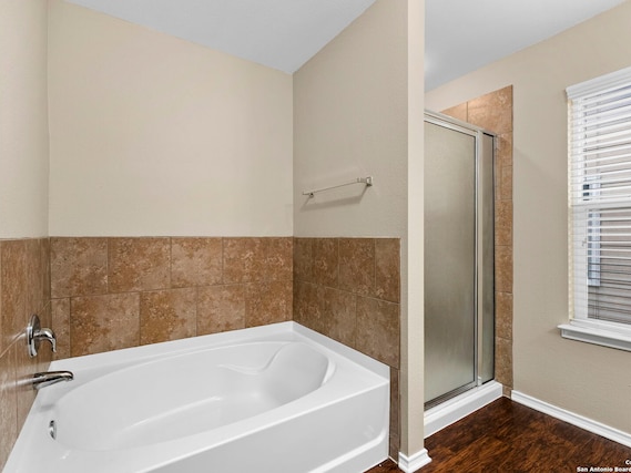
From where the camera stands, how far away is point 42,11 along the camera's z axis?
1.55m

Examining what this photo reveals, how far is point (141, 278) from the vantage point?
1879mm

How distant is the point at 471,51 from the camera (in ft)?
7.08

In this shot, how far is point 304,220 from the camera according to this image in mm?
2295

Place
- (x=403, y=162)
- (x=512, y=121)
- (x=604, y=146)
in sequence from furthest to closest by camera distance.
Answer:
(x=512, y=121), (x=604, y=146), (x=403, y=162)

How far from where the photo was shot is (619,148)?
1.75 m

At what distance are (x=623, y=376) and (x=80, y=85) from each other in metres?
3.33

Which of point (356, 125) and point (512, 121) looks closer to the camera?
point (356, 125)

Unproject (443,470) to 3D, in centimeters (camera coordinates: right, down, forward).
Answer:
(60, 111, 150)

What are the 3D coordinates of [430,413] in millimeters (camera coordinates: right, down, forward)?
(668, 1028, 1830)

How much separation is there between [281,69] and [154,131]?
3.46ft

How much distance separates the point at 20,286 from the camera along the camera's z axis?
42.2 inches

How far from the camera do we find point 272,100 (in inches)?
93.1

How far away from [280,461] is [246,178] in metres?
1.68

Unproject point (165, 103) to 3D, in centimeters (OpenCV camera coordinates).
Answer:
(-92, -82, 195)

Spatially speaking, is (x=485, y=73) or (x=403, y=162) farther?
(x=485, y=73)

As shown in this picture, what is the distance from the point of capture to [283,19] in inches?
71.9

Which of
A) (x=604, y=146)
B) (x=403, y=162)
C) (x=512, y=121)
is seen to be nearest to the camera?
(x=403, y=162)

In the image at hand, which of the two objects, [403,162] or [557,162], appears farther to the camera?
[557,162]

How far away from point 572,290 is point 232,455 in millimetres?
2070

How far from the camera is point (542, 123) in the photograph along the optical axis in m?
2.02

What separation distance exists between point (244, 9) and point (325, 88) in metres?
0.63

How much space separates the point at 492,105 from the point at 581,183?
32.0 inches
